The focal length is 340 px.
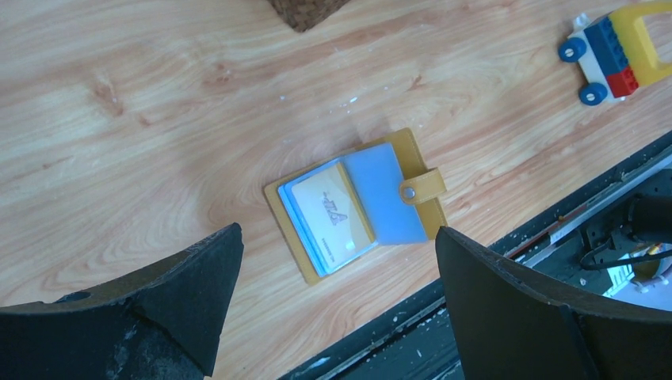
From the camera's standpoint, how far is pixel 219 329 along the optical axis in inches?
4.74

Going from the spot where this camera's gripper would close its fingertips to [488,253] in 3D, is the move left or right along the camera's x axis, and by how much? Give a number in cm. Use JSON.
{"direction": "right", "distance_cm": 4.8}

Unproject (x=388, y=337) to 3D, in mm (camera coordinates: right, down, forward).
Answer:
(49, 153, 362)

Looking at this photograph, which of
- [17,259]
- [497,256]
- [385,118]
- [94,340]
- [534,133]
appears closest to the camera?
[94,340]

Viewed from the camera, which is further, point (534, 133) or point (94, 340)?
point (534, 133)

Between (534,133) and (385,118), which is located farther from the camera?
(534,133)

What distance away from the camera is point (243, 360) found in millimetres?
308

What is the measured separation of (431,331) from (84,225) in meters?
0.34

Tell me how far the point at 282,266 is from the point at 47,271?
17.9 centimetres

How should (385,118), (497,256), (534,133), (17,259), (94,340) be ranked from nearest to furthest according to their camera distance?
(94,340) < (497,256) < (17,259) < (385,118) < (534,133)

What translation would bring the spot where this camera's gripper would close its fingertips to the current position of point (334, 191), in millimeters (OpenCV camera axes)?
(-6, -19, 170)

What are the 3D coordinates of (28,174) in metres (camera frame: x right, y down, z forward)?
(-0.234, -0.014, 0.253)

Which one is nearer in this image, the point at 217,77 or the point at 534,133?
the point at 217,77

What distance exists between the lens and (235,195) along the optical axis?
0.30 meters

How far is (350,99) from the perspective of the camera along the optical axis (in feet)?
1.10

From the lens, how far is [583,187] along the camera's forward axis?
1.490 ft

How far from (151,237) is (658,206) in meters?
0.58

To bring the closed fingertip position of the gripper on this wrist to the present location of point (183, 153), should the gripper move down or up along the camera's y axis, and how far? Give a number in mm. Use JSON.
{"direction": "up", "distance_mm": 51}

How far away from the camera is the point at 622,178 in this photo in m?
0.49

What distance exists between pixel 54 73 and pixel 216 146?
127mm

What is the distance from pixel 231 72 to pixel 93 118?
4.49 inches

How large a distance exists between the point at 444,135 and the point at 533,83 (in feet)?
0.48

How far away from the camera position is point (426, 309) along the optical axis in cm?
37.7

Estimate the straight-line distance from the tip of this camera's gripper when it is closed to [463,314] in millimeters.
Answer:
59

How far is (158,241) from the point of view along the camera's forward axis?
11.13 inches

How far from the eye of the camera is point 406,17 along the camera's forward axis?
35.4 cm

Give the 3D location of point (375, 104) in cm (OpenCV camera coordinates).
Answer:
(3.3, -9.0, 34.5)
